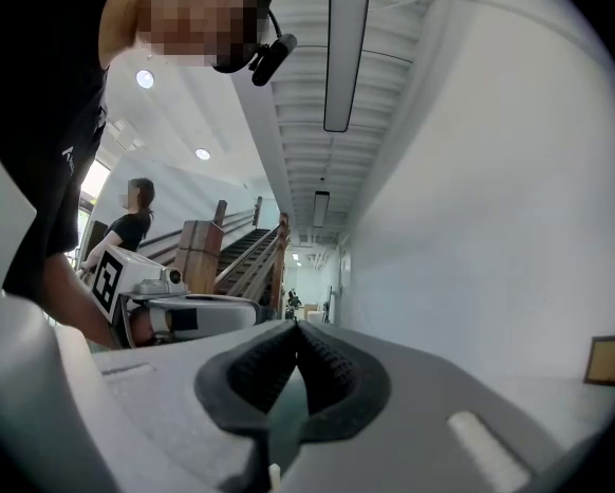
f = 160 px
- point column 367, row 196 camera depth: 2255 mm
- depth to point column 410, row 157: 1084 mm
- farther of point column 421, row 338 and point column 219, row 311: point column 421, row 338
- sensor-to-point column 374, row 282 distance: 1847 mm
